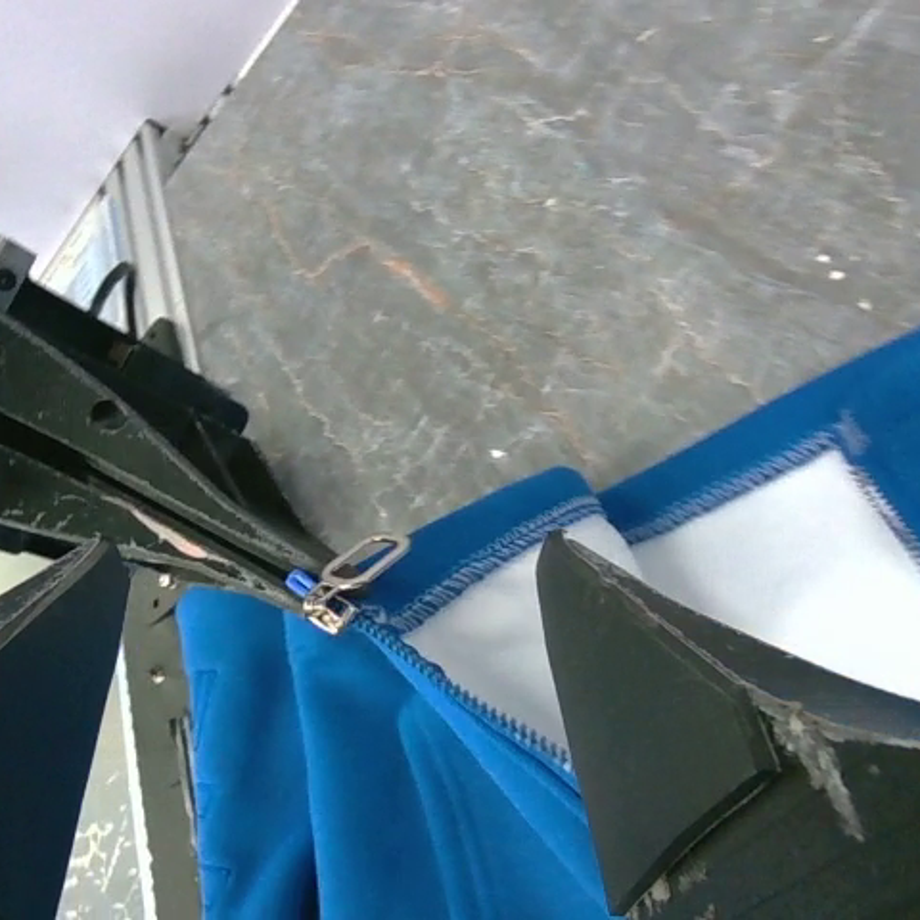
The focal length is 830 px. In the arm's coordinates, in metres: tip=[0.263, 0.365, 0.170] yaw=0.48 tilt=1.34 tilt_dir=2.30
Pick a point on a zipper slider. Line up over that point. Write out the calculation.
Zipper slider: at (380, 551)
Spot straight below the gripper: (699, 640)
Gap right in the picture ≈ -0.042 m
Gap up in the picture ≈ 0.019 m
Picture right, in the arm's axes = (cos(yaw), sin(yaw)) = (cos(0.48), sin(0.48)) = (0.887, 0.462)
Picture up, in the arm's axes = (-sin(yaw), cos(yaw)) = (-0.462, 0.887)
Move = gap right × picture right + gap up × picture up = -0.042 × (0.887, 0.462) + 0.019 × (-0.462, 0.887) = (-0.046, -0.003) m
Target = tip + move = (0.263, 0.365) + (-0.046, -0.003) = (0.217, 0.362) m
Length of the move = √((-0.046)² + (-0.003)²) = 0.046 m
Lined up before moving (within 0.02 m)? 0.046 ≥ 0.02, so no
